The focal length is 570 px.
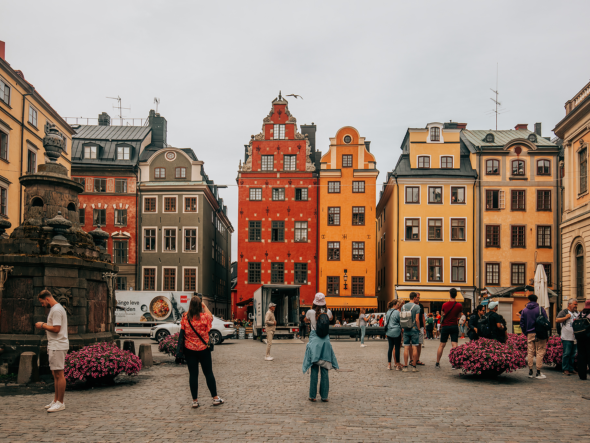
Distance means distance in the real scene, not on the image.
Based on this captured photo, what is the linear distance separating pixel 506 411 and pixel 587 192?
2379cm

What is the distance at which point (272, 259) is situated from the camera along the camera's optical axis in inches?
1785

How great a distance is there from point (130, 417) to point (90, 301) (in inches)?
238

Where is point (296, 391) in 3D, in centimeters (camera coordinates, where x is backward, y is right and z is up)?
(-1112, 3, -334)

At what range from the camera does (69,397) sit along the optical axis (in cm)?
1039

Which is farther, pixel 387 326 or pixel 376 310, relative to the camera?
pixel 376 310

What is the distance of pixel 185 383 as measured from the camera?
40.8ft

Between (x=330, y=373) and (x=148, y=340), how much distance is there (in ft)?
61.9

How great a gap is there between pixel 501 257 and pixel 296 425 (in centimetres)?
3755

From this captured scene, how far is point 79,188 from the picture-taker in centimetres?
1563

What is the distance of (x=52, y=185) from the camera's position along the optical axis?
47.7 ft

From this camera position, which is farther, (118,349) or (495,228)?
(495,228)

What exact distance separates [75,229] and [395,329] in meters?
8.50

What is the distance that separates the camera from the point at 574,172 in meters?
31.1

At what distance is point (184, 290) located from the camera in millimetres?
44734

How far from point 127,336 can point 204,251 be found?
12.5 metres

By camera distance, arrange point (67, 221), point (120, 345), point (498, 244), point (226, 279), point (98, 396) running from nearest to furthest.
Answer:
point (98, 396)
point (67, 221)
point (120, 345)
point (498, 244)
point (226, 279)

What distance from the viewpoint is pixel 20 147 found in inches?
1428

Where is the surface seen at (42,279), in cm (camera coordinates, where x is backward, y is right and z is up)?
(-1300, -572, -132)

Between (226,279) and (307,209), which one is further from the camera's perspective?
(226,279)

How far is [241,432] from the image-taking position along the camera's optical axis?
7560 mm

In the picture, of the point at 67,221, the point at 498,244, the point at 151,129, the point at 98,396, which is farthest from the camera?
the point at 151,129

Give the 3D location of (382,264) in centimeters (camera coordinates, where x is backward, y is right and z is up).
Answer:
(-4997, 776, -376)
